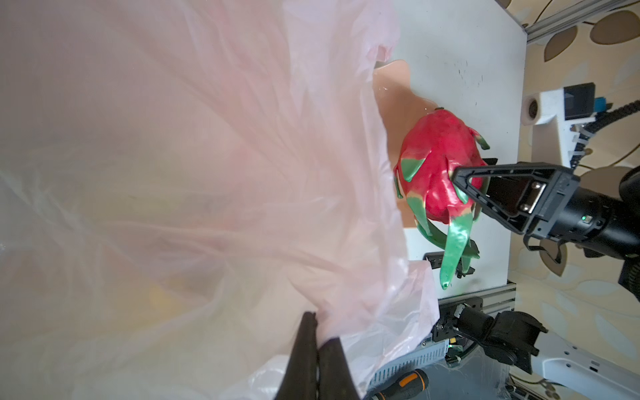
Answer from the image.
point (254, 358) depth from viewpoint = 266 mm
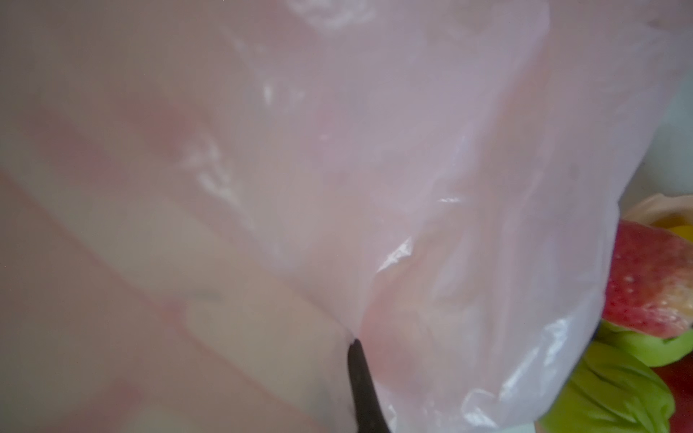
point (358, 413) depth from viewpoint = 61 mm
